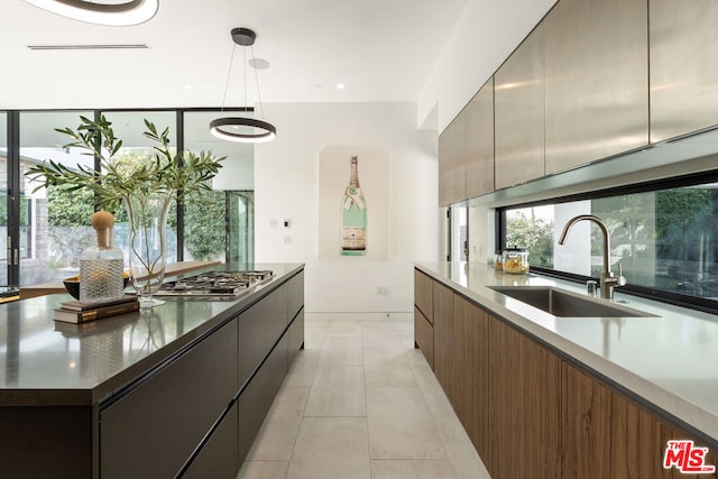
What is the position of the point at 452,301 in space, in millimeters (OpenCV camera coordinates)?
(552, 364, 2195)

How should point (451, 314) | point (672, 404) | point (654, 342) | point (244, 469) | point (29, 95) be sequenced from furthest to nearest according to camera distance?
1. point (29, 95)
2. point (451, 314)
3. point (244, 469)
4. point (654, 342)
5. point (672, 404)

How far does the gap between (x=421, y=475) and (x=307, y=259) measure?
3587 mm

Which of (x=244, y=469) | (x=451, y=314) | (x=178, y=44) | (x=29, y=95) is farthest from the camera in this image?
(x=29, y=95)

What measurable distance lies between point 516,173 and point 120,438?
195 centimetres

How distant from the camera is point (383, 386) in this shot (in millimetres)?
2740

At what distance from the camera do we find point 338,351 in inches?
143

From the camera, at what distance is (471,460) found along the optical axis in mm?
1834

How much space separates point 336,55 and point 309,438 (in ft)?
11.2

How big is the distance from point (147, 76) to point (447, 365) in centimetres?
439

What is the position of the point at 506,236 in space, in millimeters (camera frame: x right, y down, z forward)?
(1295, -30, 3270)

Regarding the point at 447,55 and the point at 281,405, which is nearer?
the point at 281,405

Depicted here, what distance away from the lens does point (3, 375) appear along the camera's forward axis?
2.39 feet

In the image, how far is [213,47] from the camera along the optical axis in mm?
3602

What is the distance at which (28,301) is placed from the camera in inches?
61.0

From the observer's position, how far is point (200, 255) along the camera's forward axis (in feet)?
17.5

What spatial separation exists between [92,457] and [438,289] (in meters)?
2.18

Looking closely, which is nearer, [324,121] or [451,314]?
[451,314]

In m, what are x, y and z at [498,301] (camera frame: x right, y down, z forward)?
(0.57, 0.25, 1.52)

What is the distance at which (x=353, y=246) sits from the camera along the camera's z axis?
5.01m

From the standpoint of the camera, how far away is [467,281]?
2184mm

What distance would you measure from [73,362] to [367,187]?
4.39m

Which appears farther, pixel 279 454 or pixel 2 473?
pixel 279 454
